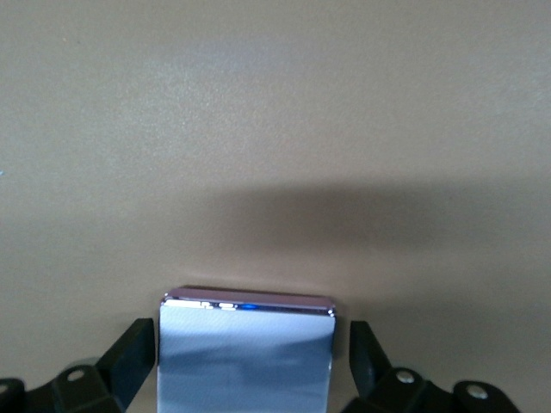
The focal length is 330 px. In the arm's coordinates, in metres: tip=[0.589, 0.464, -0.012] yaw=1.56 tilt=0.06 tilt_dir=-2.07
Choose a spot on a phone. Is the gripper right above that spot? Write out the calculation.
Phone: at (242, 352)
Spot straight below the gripper: (255, 329)
Error right in the picture: about -0.002 m
Error up in the picture: about 0.002 m
Picture right, in the arm's axes = (cos(yaw), sin(yaw)) = (cos(1.56), sin(1.56)) = (0.011, 1.000)
Picture up, in the arm's axes = (-sin(yaw), cos(yaw)) = (-1.000, 0.011)
Move = error right * picture right + error up * picture up = -0.002 * (0.011, 1.000) + 0.002 * (-1.000, 0.011) = (-0.002, -0.002) m
Goal = tip + move = (0.589, 0.464) + (-0.002, -0.002) = (0.587, 0.462) m
Length of the move = sqrt((-0.002)^2 + (-0.002)^2) = 0.003 m
Lined up (within 0.02 m)? 0.003 < 0.02, so yes
